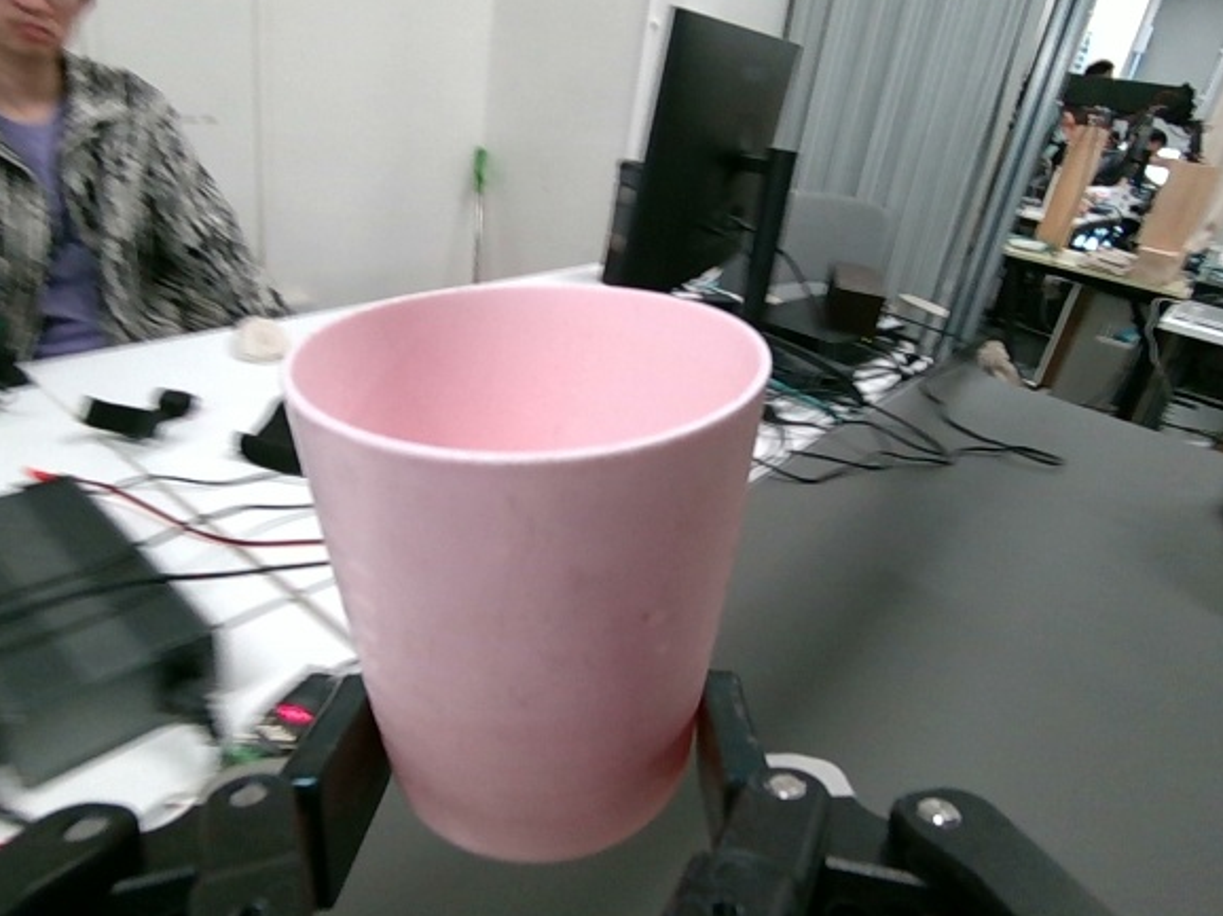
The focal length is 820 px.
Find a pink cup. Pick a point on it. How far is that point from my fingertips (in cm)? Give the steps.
Where the fingertips would meet: at (543, 748), depth ≈ 16.4 cm
Pink cup: at (506, 568), depth ≈ 9.6 cm
Forward = object depth - fingertip depth = 9.6 - 16.4 = -6.8 cm
Right of the fingertips ≈ 0.0 cm
Down from the fingertips ≈ -4.7 cm
Distance = √(forward² + right² + down²) = √((-6.8)² + 0.0² + (-4.7)²) = 8.3 cm
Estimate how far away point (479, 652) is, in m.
0.105
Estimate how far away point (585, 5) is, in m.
2.358
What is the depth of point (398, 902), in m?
0.423
